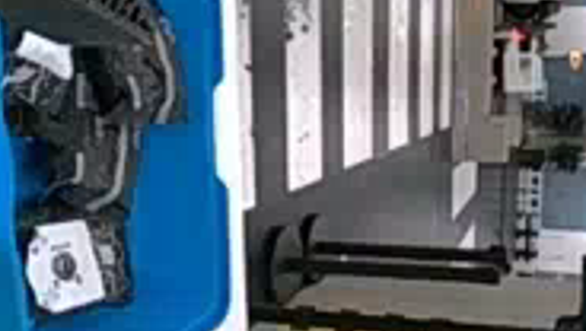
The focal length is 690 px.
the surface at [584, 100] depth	1143cm.
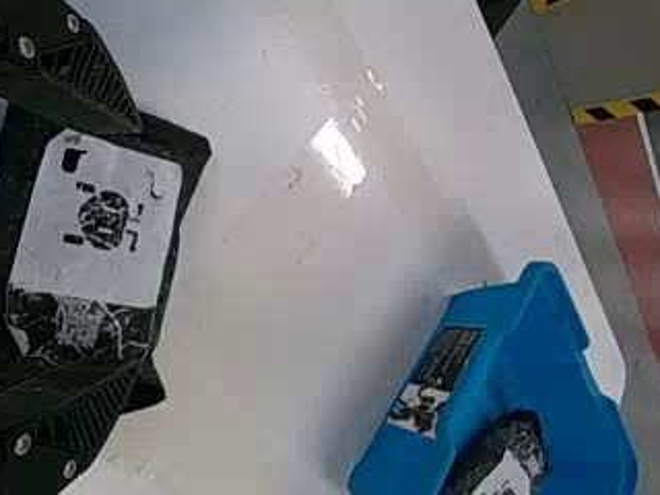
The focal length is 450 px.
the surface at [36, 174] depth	16cm.
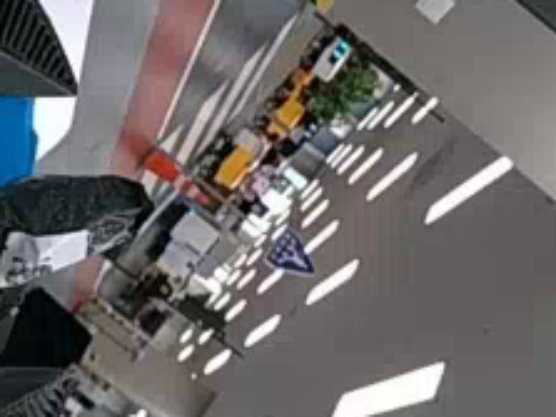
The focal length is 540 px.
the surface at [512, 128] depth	250cm.
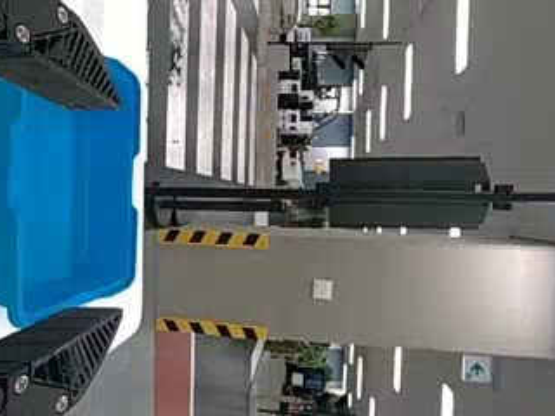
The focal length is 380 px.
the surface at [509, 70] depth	334cm.
